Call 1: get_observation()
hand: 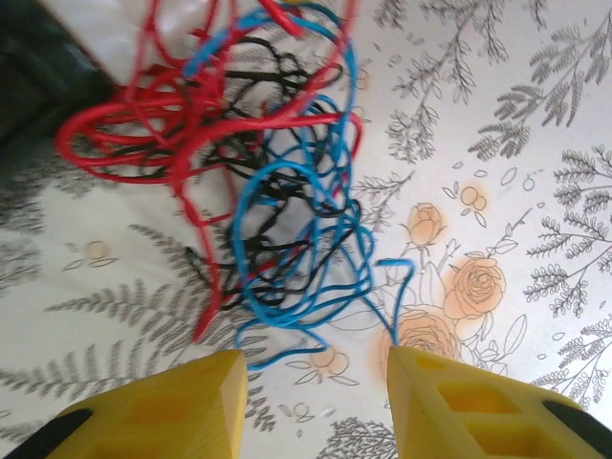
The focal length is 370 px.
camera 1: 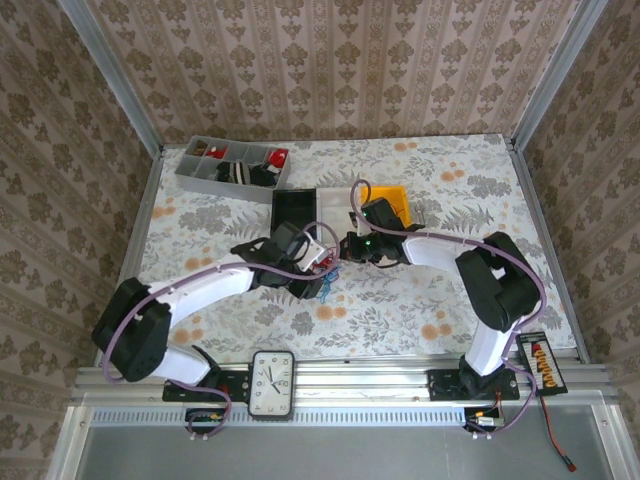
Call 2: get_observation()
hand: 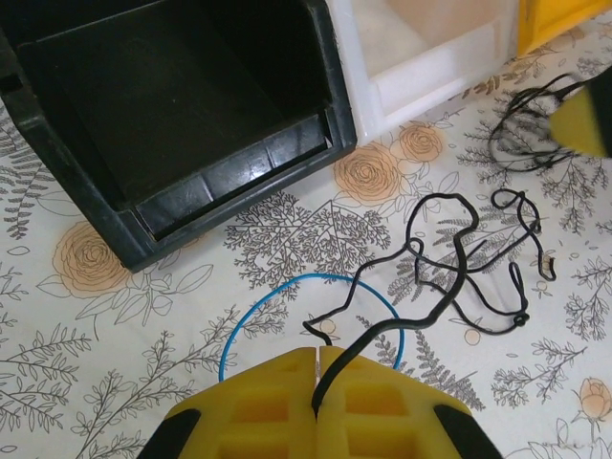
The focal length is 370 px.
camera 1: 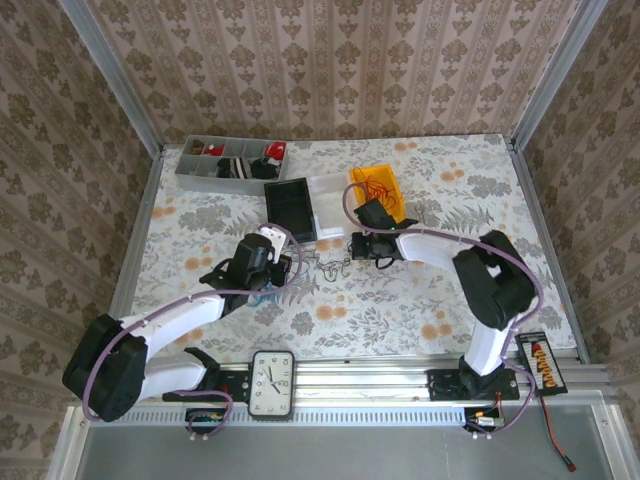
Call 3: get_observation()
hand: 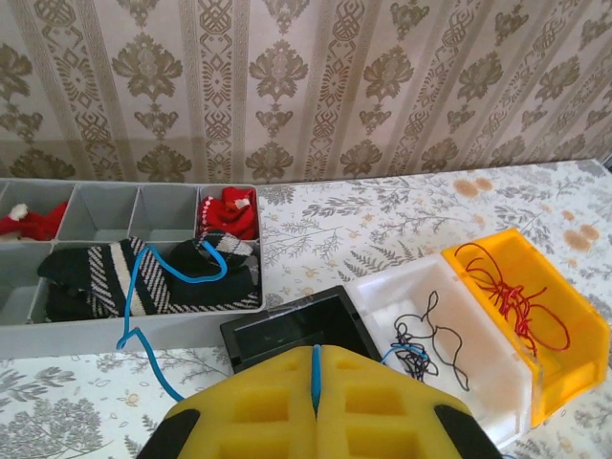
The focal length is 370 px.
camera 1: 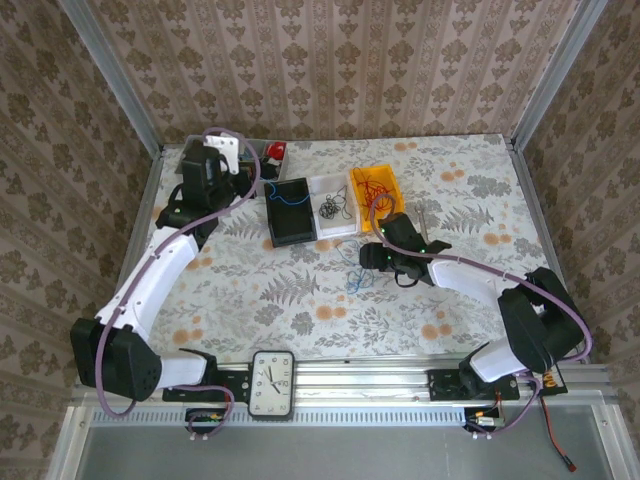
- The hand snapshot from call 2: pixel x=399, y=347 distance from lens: 17.9 centimetres
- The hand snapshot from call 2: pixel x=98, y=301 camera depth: 17.2 centimetres
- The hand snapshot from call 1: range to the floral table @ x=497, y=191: 17.3 centimetres
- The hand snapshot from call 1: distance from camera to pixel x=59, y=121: 11.2 centimetres
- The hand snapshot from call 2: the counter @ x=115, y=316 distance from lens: 17.0 centimetres
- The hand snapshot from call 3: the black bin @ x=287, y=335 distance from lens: 37.0 centimetres
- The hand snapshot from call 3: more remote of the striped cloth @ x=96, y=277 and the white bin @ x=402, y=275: The white bin
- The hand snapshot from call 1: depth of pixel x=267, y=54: 15.5 centimetres
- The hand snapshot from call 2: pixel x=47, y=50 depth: 21.6 centimetres
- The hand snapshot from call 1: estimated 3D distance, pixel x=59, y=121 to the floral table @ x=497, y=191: 17.6 centimetres
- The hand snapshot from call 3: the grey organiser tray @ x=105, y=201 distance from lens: 38.8 centimetres
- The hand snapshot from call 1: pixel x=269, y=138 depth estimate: 15.3 centimetres
